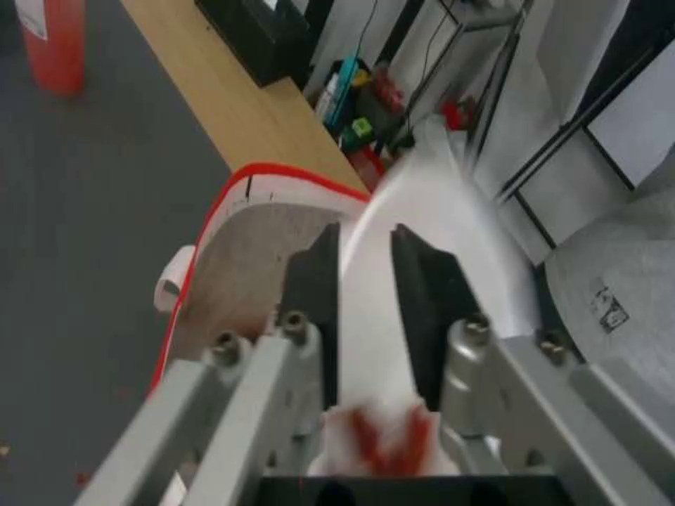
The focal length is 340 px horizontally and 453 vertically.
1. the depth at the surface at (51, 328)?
Roughly 36.9 cm
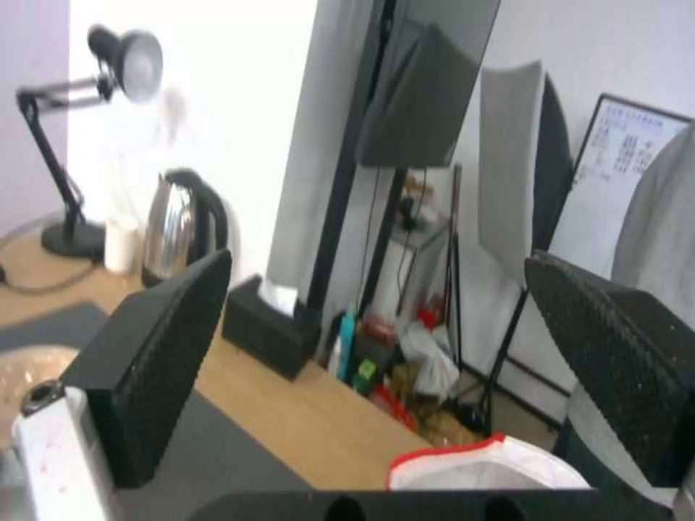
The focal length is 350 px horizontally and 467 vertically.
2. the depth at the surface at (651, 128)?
Roughly 214.9 cm
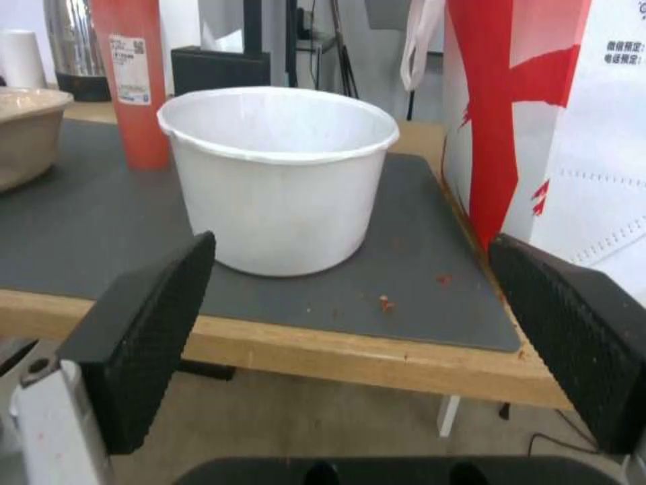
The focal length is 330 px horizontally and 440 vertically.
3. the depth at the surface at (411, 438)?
Roughly 117.8 cm
